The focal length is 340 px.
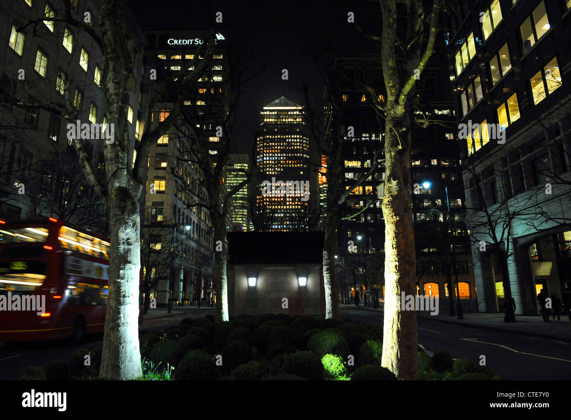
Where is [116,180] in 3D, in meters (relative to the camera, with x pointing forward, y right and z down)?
(6.16, -3.05, -0.54)

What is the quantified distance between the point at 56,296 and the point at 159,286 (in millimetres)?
51193

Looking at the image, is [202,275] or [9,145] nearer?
[9,145]

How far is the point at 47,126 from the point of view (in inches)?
1142

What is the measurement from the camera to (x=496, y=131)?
97.9ft

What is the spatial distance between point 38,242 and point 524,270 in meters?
32.6

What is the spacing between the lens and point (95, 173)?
6633 mm

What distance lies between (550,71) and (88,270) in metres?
30.5

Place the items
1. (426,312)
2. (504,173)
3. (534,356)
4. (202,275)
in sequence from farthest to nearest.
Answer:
(202,275)
(426,312)
(504,173)
(534,356)

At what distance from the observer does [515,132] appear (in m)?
27.1

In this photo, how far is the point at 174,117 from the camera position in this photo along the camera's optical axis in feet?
24.2

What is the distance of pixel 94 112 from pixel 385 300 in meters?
41.4

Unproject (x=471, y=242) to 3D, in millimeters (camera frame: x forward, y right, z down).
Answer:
(33531, 18253, 3232)

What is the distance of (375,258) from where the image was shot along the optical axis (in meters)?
66.5

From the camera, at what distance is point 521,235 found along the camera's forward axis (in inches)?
1076

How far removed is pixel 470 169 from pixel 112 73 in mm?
26278

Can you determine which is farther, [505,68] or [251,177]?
[505,68]

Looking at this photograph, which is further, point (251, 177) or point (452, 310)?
point (452, 310)

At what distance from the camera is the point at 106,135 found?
6223 millimetres

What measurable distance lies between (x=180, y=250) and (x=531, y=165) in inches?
1816

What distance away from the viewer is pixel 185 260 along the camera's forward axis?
64.0 metres

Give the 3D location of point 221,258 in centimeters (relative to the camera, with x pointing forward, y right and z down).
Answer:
(1430, -269, 204)

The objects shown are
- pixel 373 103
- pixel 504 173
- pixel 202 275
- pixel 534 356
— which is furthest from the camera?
pixel 202 275
